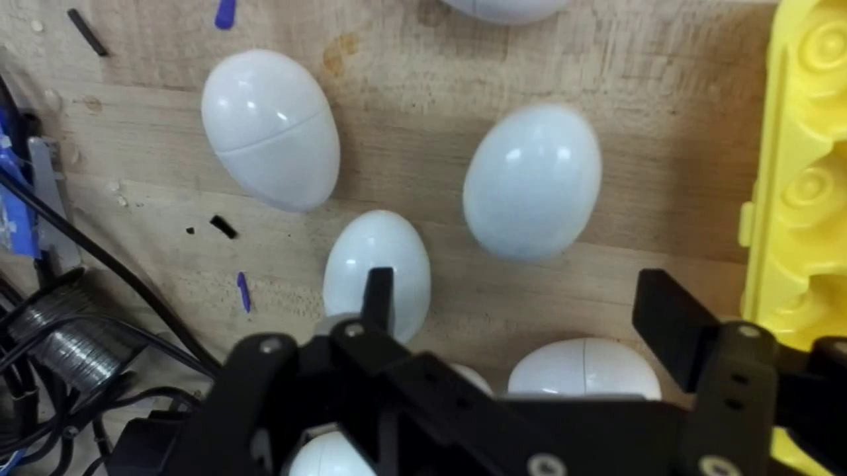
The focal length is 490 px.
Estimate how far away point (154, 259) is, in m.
0.260
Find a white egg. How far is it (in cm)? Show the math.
Position in the image: (533, 177)
Edge pixels: (473, 158), (594, 204)
Apparent span = sqrt((594 - 473)^2 + (204 - 158)^2) = 129 px
Real span: about 4.1 cm
Distance = focal length * real span / apparent span = 490 * 4.1 / 129 = 15.6 cm
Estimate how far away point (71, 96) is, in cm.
22.6
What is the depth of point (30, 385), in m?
0.305
